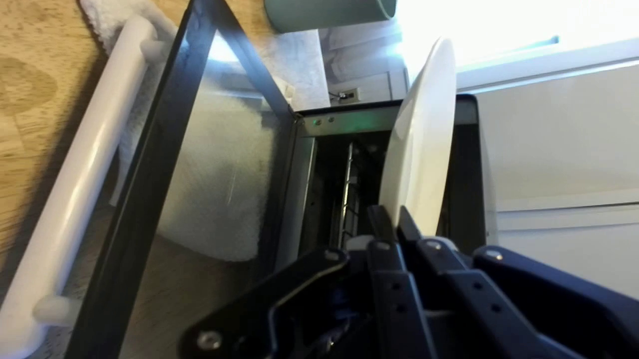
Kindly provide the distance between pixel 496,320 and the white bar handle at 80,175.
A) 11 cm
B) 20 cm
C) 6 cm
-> B)
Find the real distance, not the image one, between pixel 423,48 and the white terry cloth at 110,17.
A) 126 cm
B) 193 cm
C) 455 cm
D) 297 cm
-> B)
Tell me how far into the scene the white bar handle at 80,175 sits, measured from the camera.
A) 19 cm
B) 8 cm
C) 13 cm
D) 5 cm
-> A)
